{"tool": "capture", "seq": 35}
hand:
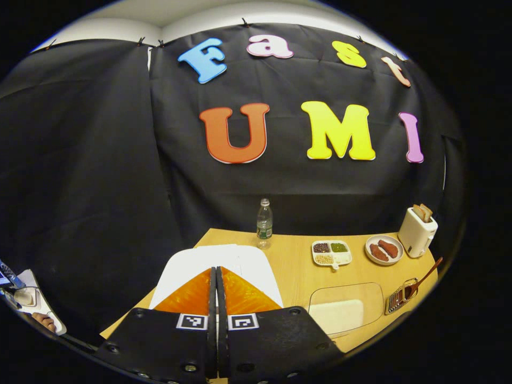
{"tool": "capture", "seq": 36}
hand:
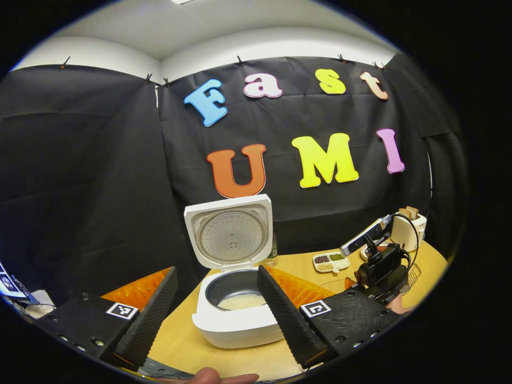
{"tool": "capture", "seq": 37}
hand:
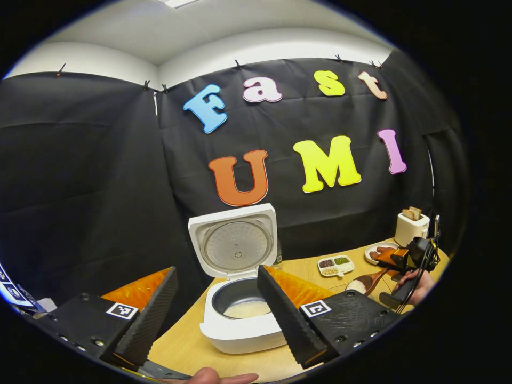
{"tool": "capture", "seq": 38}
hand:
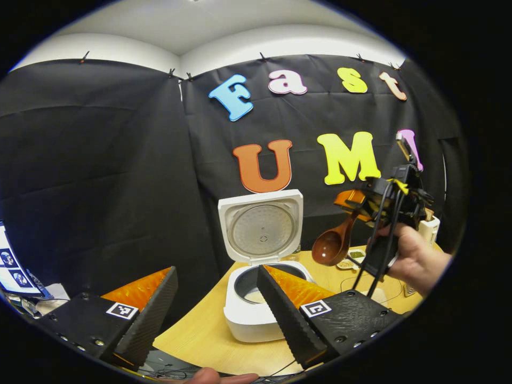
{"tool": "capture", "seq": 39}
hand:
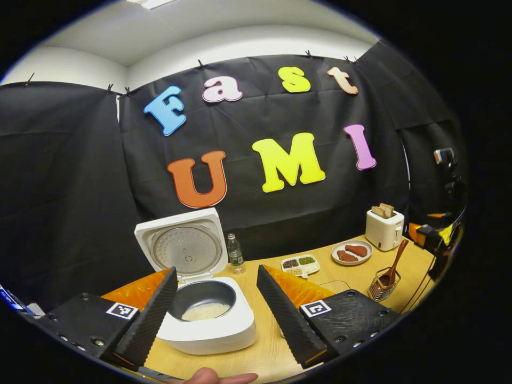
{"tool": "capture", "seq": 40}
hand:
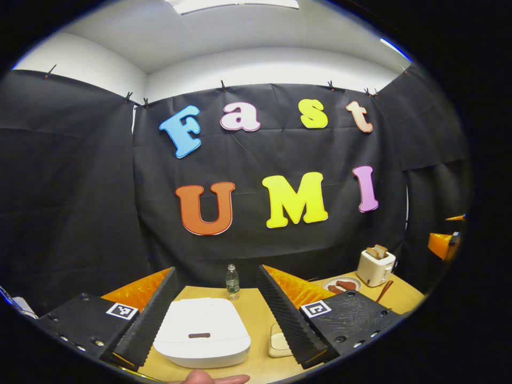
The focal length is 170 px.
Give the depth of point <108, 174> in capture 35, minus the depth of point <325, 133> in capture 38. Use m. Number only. -0.298
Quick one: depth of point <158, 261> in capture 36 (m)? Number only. 0.695
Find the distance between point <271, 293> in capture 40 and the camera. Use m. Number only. 0.103
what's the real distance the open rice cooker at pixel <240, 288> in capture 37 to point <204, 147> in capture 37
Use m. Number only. 0.785
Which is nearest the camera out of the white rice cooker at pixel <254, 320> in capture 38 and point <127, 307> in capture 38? point <127, 307> in capture 38
